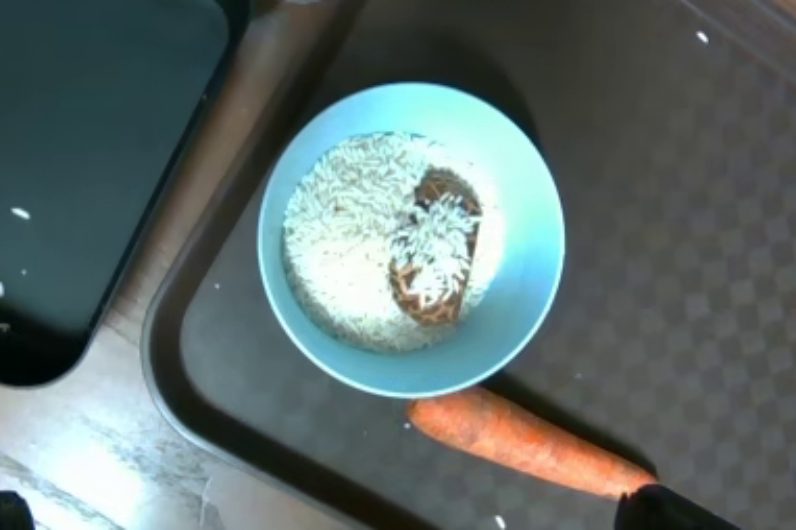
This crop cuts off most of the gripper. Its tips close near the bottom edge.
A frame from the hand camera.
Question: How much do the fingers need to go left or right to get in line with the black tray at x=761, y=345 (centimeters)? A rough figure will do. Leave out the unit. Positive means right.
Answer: +21

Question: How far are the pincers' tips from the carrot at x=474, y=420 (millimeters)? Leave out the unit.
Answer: 200

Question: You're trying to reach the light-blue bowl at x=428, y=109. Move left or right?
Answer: right

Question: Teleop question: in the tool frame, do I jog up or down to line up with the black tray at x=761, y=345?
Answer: down

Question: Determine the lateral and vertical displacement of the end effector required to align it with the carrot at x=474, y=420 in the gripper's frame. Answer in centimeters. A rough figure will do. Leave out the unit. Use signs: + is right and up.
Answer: [+6, -10]

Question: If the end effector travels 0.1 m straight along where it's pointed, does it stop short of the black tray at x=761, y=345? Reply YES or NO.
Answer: YES

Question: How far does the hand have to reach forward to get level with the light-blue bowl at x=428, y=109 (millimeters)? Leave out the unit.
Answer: 211

